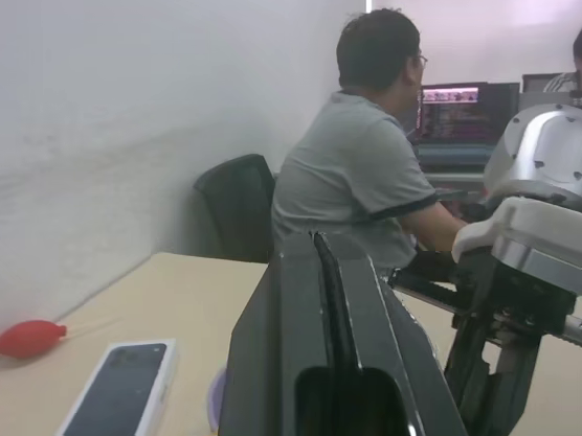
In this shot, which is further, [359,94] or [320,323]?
[359,94]

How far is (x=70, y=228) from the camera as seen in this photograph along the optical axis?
66.7 centimetres

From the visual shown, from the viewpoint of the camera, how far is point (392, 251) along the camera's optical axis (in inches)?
36.32

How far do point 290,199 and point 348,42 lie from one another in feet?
1.220

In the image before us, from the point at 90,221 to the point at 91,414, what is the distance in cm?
38.6

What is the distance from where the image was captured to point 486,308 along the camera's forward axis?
196mm

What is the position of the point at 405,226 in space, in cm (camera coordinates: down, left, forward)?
(1.8, -24.4, 88.6)

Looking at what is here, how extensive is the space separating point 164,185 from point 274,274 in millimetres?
840

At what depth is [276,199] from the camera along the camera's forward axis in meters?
0.953

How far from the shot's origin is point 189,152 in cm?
93.2

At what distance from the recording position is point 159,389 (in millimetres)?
430

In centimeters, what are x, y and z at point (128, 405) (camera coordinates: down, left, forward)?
(19.0, 16.5, 41.1)

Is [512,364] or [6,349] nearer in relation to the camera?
[512,364]

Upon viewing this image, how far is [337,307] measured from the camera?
6.8cm

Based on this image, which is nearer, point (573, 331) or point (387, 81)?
point (573, 331)

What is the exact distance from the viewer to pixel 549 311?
18.7cm

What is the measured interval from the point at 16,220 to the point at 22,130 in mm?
132
